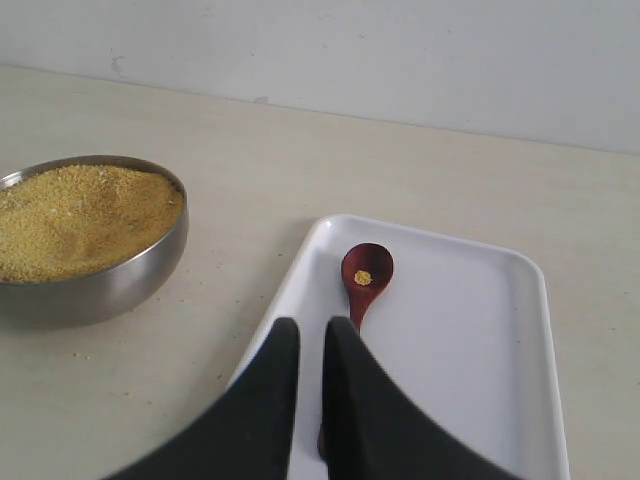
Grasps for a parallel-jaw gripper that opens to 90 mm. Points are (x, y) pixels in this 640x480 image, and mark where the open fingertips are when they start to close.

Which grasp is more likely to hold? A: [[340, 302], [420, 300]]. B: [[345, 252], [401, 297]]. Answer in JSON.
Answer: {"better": "B", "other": "slips"}

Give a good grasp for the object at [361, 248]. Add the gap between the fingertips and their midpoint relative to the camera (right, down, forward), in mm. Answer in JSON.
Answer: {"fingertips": [[328, 282], [405, 285]], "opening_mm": 62, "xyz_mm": [39, 52, 394]}

